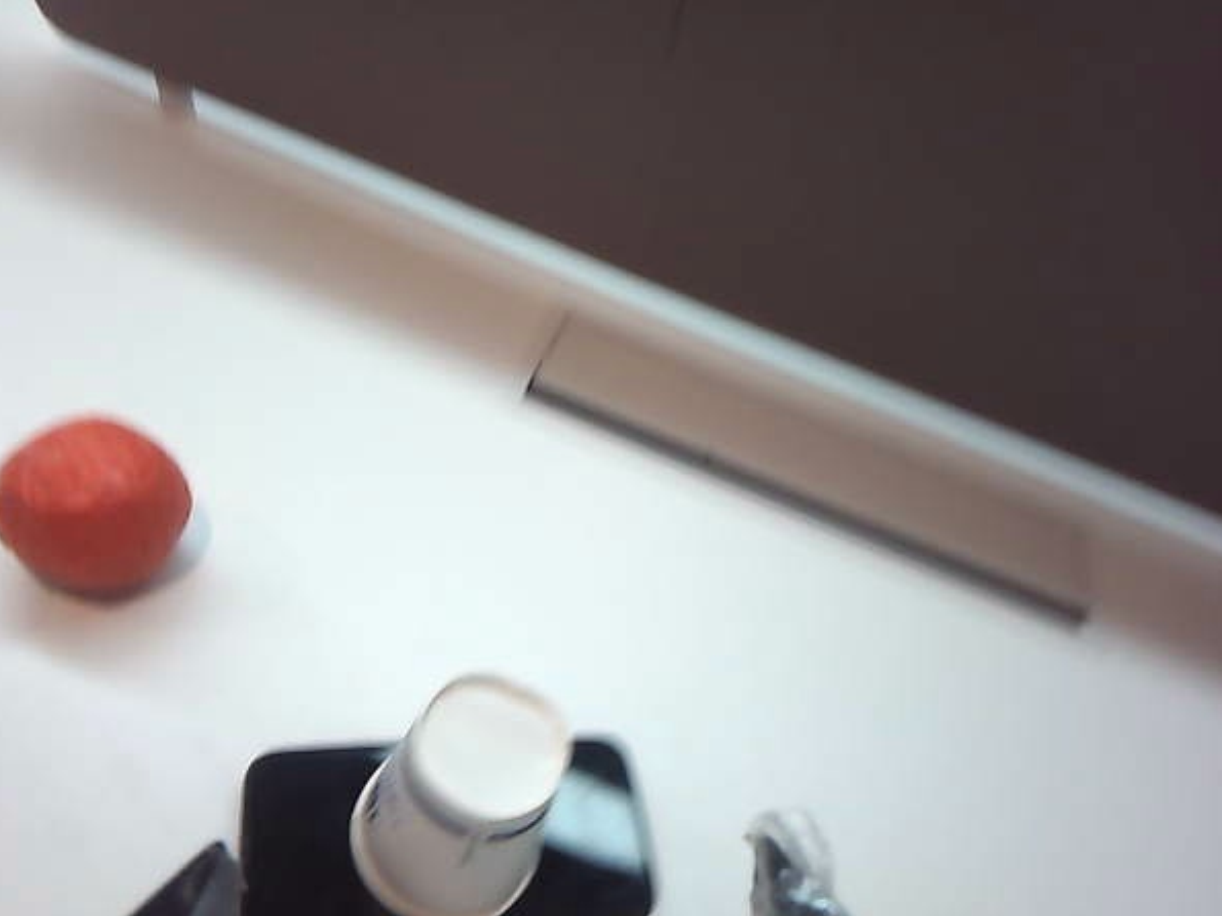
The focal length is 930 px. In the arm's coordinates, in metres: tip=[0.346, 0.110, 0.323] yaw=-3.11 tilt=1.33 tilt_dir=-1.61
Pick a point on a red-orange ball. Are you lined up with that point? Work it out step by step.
Red-orange ball: at (91, 502)
Where the gripper would land if it went straight down: below the picture
Gap right in the picture ≈ -0.140 m
Gap up in the picture ≈ 0.211 m
Picture right, in the arm's axes = (cos(yaw), sin(yaw)) = (cos(-3.11), sin(-3.11)) = (-1.000, -0.032)
Picture up, in the arm's axes = (-sin(yaw), cos(yaw)) = (0.032, -1.000)
Move = gap right · picture right + gap up · picture up = -0.140 · (-1.000, -0.032) + 0.211 · (0.032, -1.000) = (0.147, -0.207) m
New position = tip + move = (0.346, 0.110) + (0.147, -0.207) = (0.493, -0.097) m
Length of the move = √(0.147² + (-0.207)²) = 0.254 m
Lined up (within 0.02 m)? 0.254 ≥ 0.02, so no
